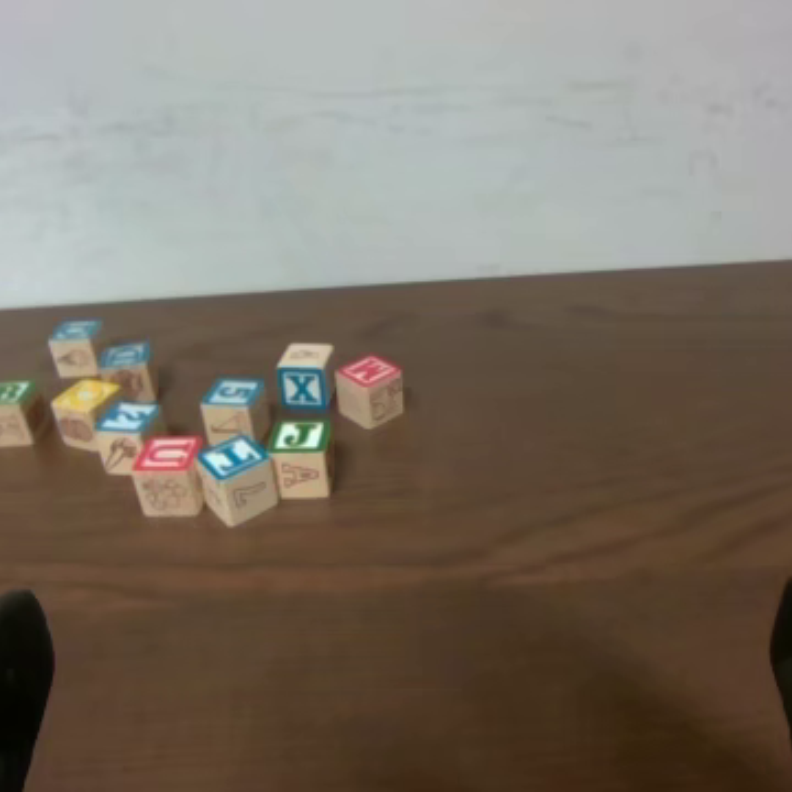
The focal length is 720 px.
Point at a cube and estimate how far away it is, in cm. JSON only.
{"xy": [163, 469], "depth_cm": 35.9}
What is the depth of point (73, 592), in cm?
33.3
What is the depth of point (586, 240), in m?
0.607
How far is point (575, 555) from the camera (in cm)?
33.3
